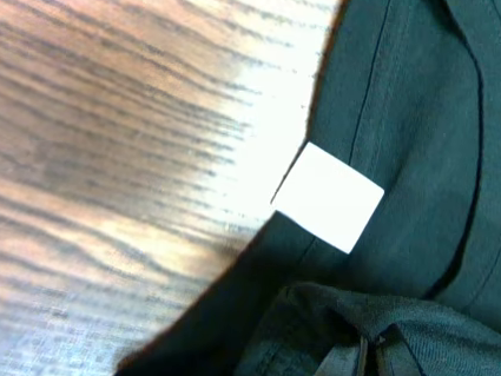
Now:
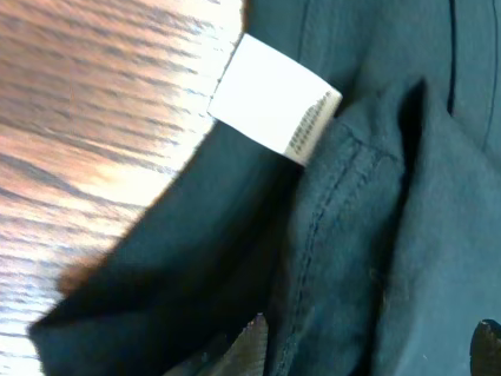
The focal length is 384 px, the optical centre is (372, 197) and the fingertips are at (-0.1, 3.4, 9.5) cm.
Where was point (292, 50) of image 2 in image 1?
[345, 153]
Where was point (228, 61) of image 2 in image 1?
[293, 161]
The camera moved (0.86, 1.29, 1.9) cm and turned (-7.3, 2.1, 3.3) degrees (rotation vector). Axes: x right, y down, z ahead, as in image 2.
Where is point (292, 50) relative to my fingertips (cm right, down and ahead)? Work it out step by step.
In image 1: (345, 153)
Lens distortion: small
Corrected for the turn = (345, 153) rotated by (7.3, -2.1, -3.3) degrees = (326, 104)
Parallax in y = 104 - 50 = 54 px
Pixels from centre = 104 - 197 = -93 px
Depth = (focal length × move down - pixels from centre × move ahead) / parallax = (384 × 1.29 - (-93) × 1.9) / 54 = (495.36 - (-176.7)) / 54 = 672.06 / 54 = 12.4 cm
Right of the camera = (x - centre x) × depth / focal length = (292 - 372) × 12.4 / 384 = -2.6 cm
Down from the camera = (y - centre y) × depth / focal length = (50 - 197) × 12.4 / 384 = -4.7 cm
Offset = (right, down, depth) - fingertips = (-2.6, -4.7, 12.4) - (-0.1, 3.4, 9.5) = (-2.5, -8.1, 2.9) cm
Would the fingertips close on that exact spot? no
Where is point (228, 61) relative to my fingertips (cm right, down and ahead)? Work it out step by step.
In image 1: (293, 161)
Lens distortion: small
Corrected for the turn = (293, 161) rotated by (7.3, -2.1, -3.3) degrees = (273, 115)
Parallax in y = 115 - 61 = 54 px
Pixels from centre = 115 - 197 = -82 px
Depth = (focal length × move down - pixels from centre × move ahead) / parallax = (384 × 1.29 - (-82) × 1.9) / 54 = (495.36 - (-155.8)) / 54 = 651.16 / 54 = 12.1 cm
Right of the camera = (x - centre x) × depth / focal length = (228 - 372) × 12.1 / 384 = -4.5 cm
Down from the camera = (y - centre y) × depth / focal length = (61 - 197) × 12.1 / 384 = -4.3 cm
Offset = (right, down, depth) - fingertips = (-4.5, -4.3, 12.1) - (-0.1, 3.4, 9.5) = (-4.4, -7.7, 2.6) cm
Would the fingertips close on that exact spot? no
